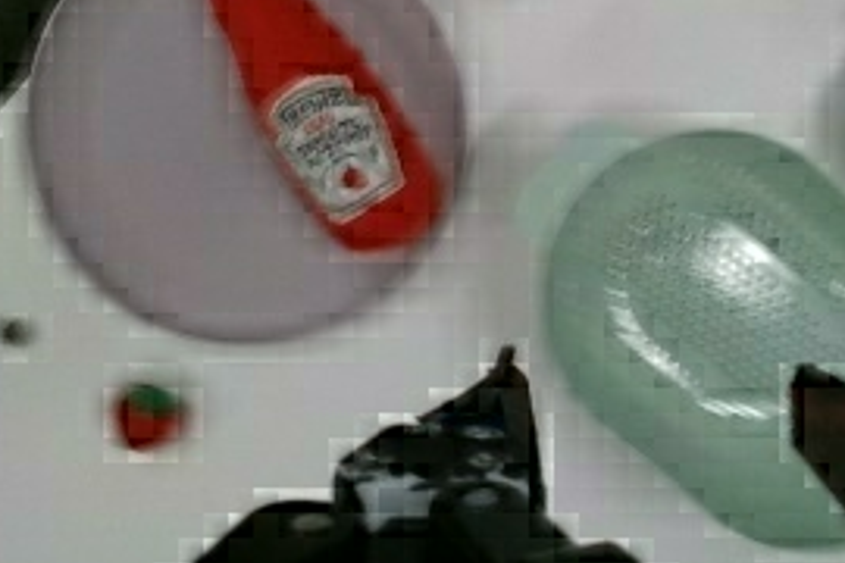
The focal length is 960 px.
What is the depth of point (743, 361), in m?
0.558
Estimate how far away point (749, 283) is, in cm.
55.9
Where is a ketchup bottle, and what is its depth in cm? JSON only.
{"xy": [348, 151], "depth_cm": 51.6}
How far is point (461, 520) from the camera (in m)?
0.104
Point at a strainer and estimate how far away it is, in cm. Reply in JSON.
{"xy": [727, 276], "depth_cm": 55.9}
